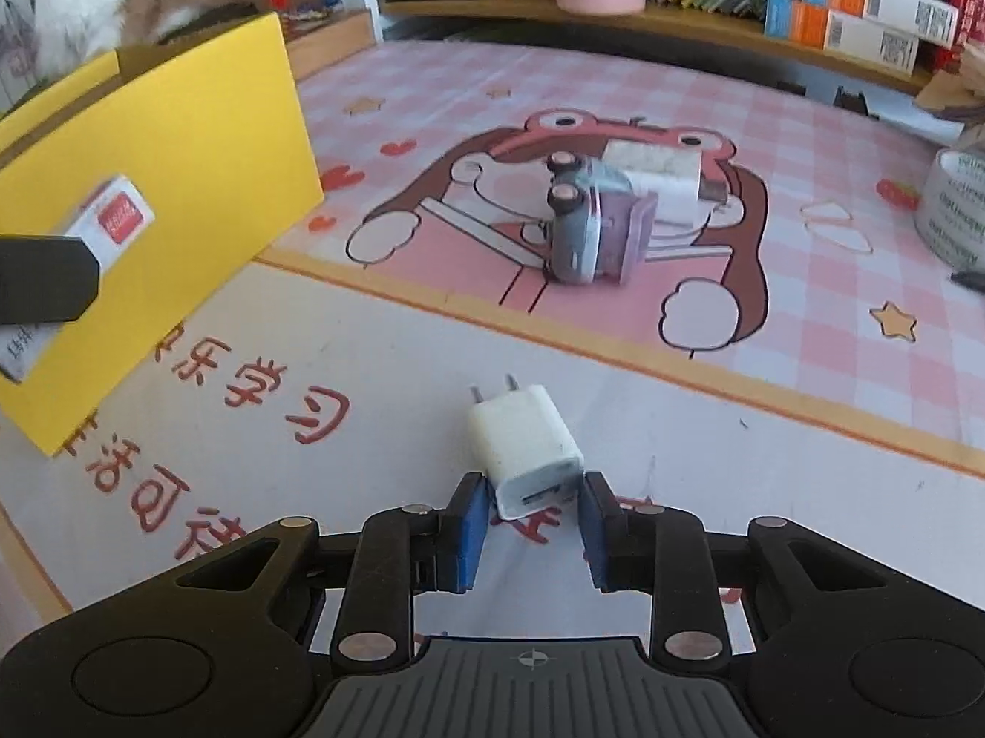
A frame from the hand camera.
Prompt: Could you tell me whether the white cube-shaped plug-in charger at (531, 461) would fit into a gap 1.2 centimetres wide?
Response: no

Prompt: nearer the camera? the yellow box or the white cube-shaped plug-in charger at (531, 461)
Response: the white cube-shaped plug-in charger

